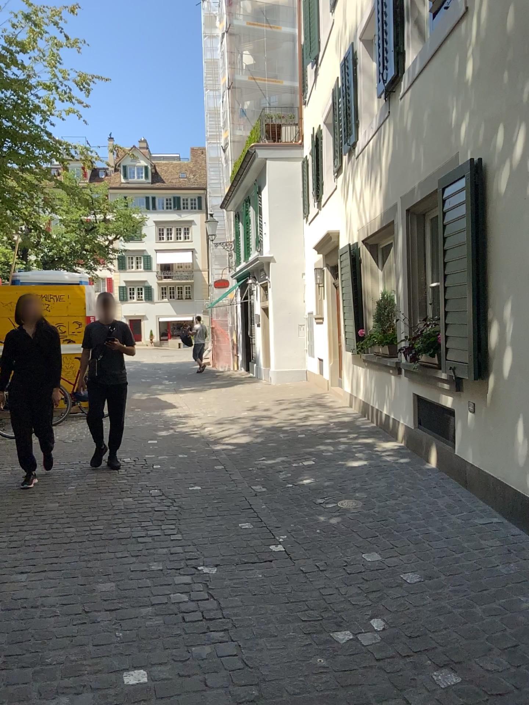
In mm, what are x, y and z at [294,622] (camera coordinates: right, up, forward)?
(134, -1246, 2689)

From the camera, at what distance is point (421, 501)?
14.1ft

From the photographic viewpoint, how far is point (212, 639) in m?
2.53

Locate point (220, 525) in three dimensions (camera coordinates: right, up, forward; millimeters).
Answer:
(-311, -1209, 4043)

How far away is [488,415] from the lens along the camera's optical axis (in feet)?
13.8

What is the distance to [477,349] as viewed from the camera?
4.19 m

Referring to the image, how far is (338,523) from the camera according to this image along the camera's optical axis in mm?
3992

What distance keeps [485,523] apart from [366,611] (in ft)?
4.47

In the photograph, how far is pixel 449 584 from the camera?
2.99 meters

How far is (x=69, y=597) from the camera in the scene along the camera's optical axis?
2934mm

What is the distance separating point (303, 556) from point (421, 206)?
121 inches

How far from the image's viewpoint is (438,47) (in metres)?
4.76

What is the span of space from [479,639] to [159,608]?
1449 mm

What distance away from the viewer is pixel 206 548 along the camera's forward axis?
3.63m

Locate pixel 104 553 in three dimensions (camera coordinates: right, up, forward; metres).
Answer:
(-0.97, -1.22, 3.53)

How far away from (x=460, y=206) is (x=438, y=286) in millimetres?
698

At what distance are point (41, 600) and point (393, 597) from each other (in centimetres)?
174
